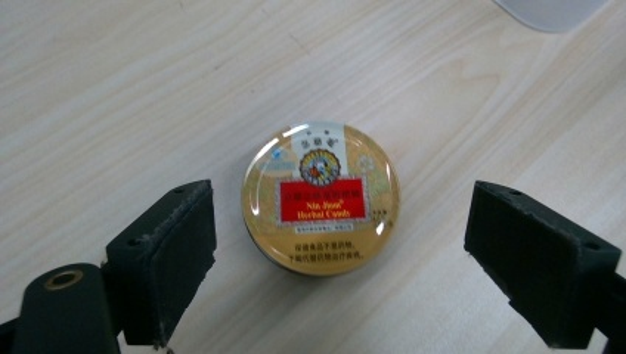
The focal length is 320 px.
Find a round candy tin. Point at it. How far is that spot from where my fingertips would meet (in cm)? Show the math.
Where the fingertips would meet: pixel (340, 198), depth ≈ 11.4 cm
Round candy tin: pixel (321, 193), depth ≈ 14.0 cm
Forward = object depth − fingertip depth = 14.0 − 11.4 = 2.6 cm
Right of the fingertips ≈ -0.6 cm
Down from the fingertips ≈ 0.0 cm
Total distance = √(forward² + right² + down²) = √(2.6² + (-0.6)² + 0.0²) = 2.7 cm
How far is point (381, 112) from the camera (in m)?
0.18
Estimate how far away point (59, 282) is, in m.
0.06
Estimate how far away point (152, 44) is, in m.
0.19
